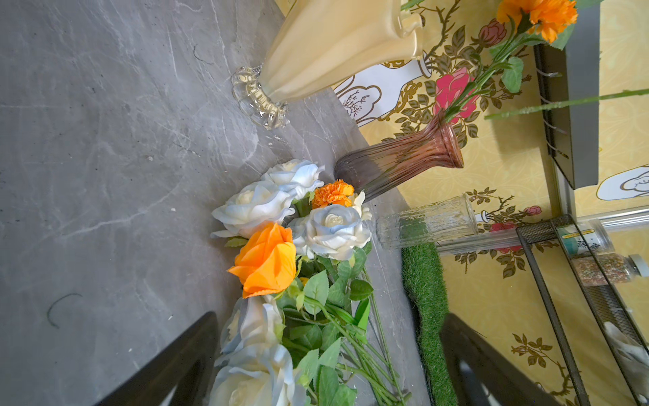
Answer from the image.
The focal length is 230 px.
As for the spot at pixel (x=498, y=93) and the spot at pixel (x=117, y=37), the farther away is the spot at pixel (x=498, y=93).
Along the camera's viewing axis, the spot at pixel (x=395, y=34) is 199 millimetres out.
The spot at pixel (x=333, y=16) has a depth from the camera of 218 millimetres.
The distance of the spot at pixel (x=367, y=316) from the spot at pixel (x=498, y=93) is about 557 millimetres.
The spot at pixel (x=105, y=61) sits 211 millimetres from the camera.
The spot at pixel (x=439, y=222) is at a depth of 459 millimetres.
